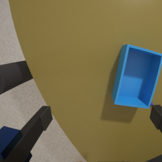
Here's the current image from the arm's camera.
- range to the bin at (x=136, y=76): 0.256 m
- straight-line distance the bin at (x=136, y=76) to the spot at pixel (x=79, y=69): 0.139 m
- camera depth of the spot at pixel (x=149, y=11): 0.215 m
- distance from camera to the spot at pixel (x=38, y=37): 0.271 m
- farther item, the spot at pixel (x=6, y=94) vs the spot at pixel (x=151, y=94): the spot at pixel (x=6, y=94)
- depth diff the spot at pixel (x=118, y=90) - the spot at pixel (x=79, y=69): -0.053 m
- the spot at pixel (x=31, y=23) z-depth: 0.264 m
